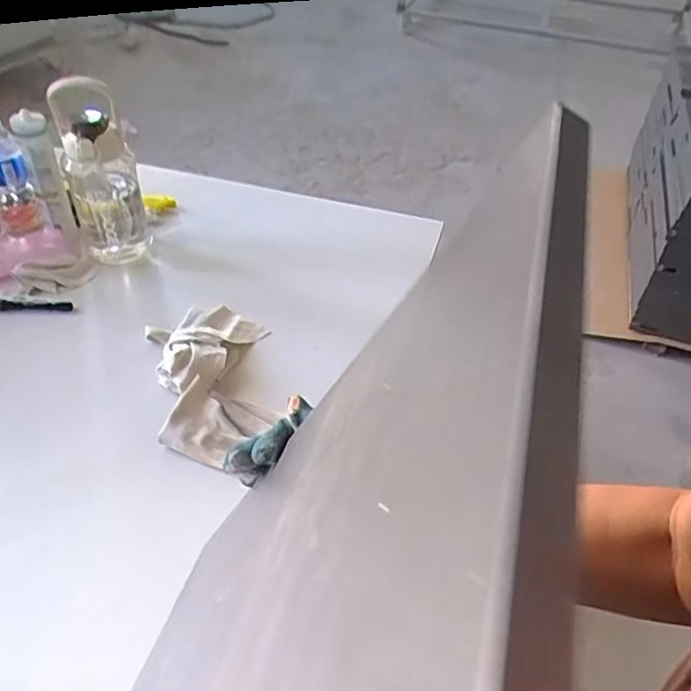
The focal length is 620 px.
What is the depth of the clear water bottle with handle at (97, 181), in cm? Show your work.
Opposite edges: (72, 75), (125, 264)
Real size ~ 30.7 cm
Apparent size = sqrt((125 - 72)**2 + (264 - 75)**2) = 196 px
Distance from the camera = focal length * real size / apparent size = 620 * 30.7 / 196 = 97.1 cm
